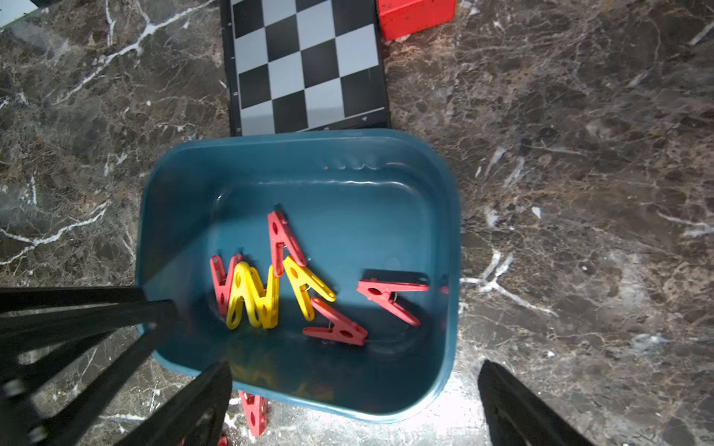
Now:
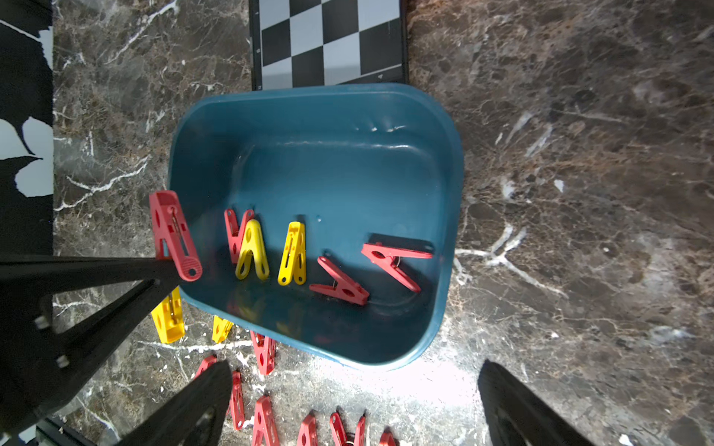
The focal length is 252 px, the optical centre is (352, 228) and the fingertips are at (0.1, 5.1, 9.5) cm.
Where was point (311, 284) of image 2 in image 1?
[305, 328]
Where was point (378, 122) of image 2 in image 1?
[366, 162]
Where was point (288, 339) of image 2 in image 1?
[286, 397]
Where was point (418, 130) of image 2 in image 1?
[405, 168]
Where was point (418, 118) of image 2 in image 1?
[408, 158]
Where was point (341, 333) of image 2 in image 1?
[343, 379]
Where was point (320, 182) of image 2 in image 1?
[308, 220]
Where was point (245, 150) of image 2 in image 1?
[223, 193]
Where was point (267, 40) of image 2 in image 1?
[245, 84]
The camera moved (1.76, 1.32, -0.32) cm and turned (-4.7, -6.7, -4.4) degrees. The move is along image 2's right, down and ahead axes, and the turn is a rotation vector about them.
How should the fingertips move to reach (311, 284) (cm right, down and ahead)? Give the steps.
Match in image 1: (305, 328)
Lens distortion: small
Without the rotation = (305, 328) rotated by (4.7, 6.7, 4.4) degrees = (329, 301)
Shift in x = 329 - 311 = 18 px
Pixels from centre = 329 - 352 = -23 px
Depth = (focal length * move right - pixels from centre * move ahead) / shift = (252 * 1.76 - (-23) * (-0.32)) / 18 = (443.52 - 7.36) / 18 = 436.16 / 18 = 24.2 cm
Right of the camera: about -4.0 cm
Down from the camera: about 5.0 cm
Offset = (right, down, depth) - fingertips = (-4.0, 5.0, 24.2) - (0.1, 5.1, 9.5) = (-4.1, -0.1, 14.7) cm
Would the fingertips close on that exact spot? no
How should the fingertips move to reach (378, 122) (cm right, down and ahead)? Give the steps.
Match in image 1: (366, 162)
Lens distortion: small
Without the rotation = (366, 162) rotated by (4.7, 6.7, 4.4) degrees = (403, 141)
Shift in x = 403 - 378 = 25 px
Pixels from centre = 403 - 352 = 51 px
Depth = (focal length * move right - pixels from centre * move ahead) / shift = (252 * 1.76 - 51 * (-0.32)) / 25 = (443.52 - (-16.32)) / 25 = 459.84 / 25 = 18.4 cm
Right of the camera: about 1.9 cm
Down from the camera: about -7.3 cm
Offset = (right, down, depth) - fingertips = (1.9, -7.3, 18.4) - (0.1, 5.1, 9.5) = (1.8, -12.4, 8.9) cm
Would the fingertips close on that exact spot? no
